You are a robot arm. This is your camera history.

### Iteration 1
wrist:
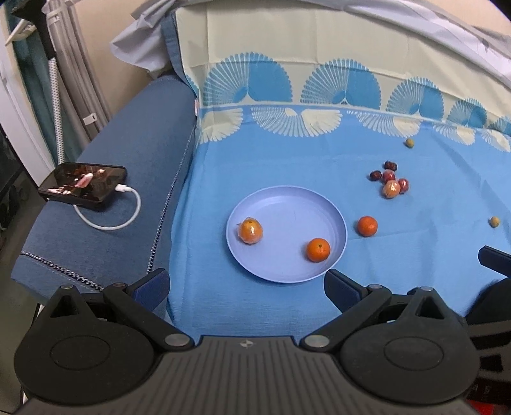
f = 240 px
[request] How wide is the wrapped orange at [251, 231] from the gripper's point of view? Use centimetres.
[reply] 4.1 cm
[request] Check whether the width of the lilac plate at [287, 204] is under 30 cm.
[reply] yes

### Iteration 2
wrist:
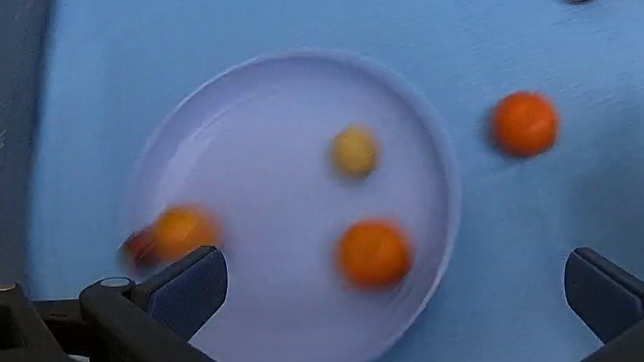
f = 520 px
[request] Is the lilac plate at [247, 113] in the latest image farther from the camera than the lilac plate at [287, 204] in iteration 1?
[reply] no
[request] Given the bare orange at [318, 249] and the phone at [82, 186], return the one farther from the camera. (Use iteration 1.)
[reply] the bare orange

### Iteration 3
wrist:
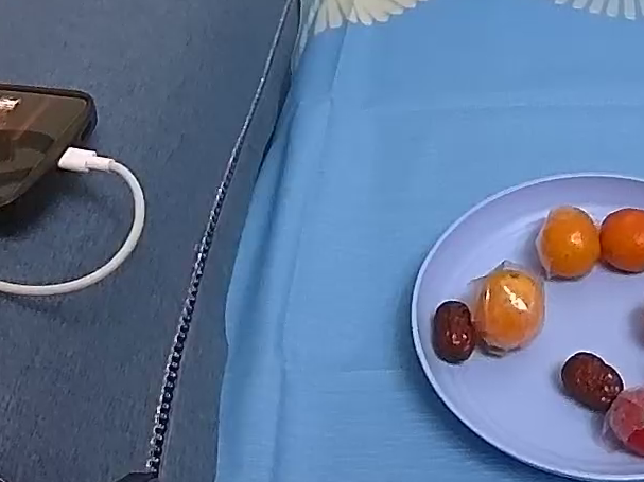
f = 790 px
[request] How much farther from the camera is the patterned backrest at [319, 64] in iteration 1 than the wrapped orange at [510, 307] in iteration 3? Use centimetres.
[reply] 19.4 cm
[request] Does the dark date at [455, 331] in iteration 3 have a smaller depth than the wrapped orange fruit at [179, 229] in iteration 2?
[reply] no
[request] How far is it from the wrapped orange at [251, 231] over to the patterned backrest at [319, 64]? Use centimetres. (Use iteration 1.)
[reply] 55.0 cm
